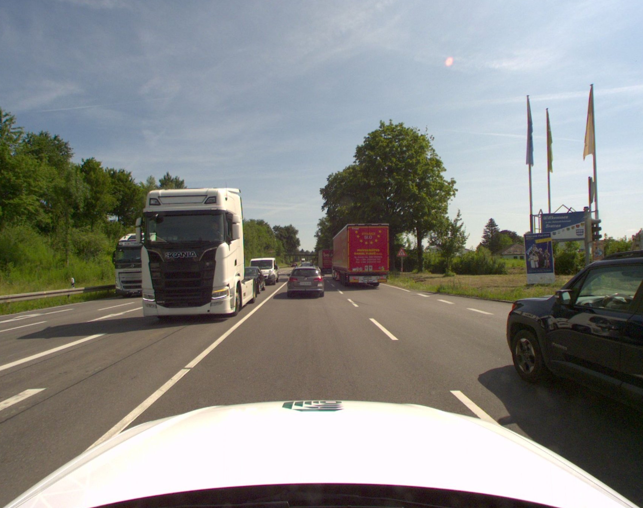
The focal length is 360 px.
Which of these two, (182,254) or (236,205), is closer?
(182,254)

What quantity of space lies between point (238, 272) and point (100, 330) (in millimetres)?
3920

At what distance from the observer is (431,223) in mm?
38940

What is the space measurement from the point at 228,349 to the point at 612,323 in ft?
17.7

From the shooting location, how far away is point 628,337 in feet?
10.7

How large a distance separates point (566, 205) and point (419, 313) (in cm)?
1610

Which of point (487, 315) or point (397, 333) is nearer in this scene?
point (397, 333)

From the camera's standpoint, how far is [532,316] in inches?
180

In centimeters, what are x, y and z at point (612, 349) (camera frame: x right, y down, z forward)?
(264, 86, 342)

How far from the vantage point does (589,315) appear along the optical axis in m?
3.73

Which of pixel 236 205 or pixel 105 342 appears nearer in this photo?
pixel 105 342

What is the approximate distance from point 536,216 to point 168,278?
72.0 feet

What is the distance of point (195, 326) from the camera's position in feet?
29.6

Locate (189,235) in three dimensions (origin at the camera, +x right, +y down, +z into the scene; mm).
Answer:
(-4350, -593, 11639)

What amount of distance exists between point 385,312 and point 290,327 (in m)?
4.02

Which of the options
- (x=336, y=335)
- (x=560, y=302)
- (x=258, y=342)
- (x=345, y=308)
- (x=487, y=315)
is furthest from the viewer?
(x=345, y=308)

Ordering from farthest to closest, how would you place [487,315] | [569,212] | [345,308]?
[569,212] > [345,308] > [487,315]

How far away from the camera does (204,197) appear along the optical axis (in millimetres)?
9887

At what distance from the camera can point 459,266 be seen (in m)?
47.6

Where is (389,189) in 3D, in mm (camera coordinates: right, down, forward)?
(8368, -7891, 45970)

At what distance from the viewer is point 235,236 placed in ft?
33.3

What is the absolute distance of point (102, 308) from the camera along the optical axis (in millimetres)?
15398

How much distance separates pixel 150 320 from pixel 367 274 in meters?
17.2
